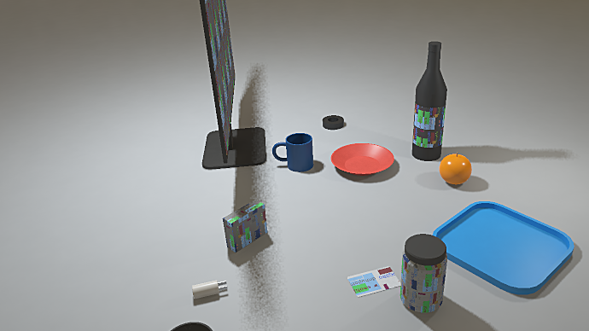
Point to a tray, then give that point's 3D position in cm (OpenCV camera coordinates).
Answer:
(504, 246), at (41.3, 16.0, 94.9)

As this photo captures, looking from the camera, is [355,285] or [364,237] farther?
[364,237]

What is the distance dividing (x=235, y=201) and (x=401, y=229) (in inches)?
15.29

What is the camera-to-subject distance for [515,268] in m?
0.896

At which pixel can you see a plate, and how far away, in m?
[362,159], 1.284 m

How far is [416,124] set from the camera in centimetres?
123.6

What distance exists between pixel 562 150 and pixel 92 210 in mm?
1188

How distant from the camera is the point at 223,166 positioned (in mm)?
1289

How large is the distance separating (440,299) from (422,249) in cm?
10.1

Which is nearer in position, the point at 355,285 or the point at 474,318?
the point at 474,318

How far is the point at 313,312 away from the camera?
84.2 cm

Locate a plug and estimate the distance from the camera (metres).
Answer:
(207, 288), 0.882 metres

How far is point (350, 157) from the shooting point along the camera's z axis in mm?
1293

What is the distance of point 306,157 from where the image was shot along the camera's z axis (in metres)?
1.236

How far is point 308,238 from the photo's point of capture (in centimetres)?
101.7

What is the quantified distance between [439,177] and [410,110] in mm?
413

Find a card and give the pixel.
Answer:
(373, 281)

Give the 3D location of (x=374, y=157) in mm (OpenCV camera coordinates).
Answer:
(211, -21, 1285)

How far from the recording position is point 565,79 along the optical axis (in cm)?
169.9

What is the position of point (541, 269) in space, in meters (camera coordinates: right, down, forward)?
(0.455, 0.191, 0.889)

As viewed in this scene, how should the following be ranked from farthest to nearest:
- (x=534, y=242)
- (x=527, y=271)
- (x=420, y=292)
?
(x=534, y=242)
(x=527, y=271)
(x=420, y=292)
